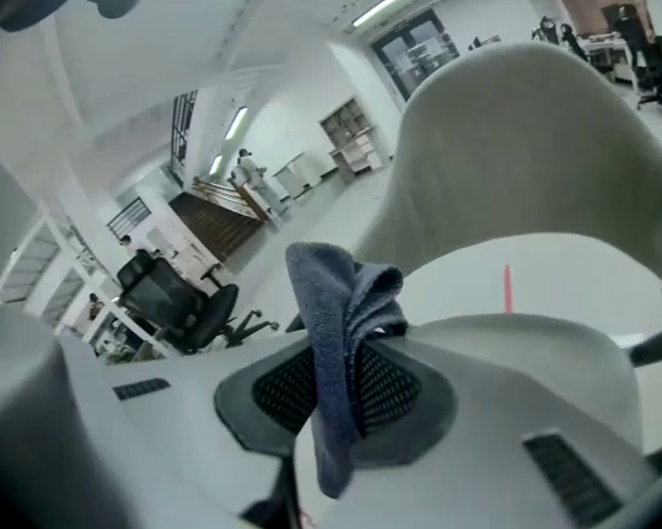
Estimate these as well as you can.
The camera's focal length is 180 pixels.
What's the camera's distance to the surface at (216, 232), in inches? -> It's 164.7 inches away.
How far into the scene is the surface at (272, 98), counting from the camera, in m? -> It's roughly 2.845 meters from the lens.
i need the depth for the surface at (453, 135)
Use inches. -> 7.1 inches or so.
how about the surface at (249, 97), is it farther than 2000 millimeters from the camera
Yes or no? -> Yes
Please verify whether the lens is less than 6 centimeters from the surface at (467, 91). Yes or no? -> No
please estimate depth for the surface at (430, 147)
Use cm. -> Around 20.5 centimeters.
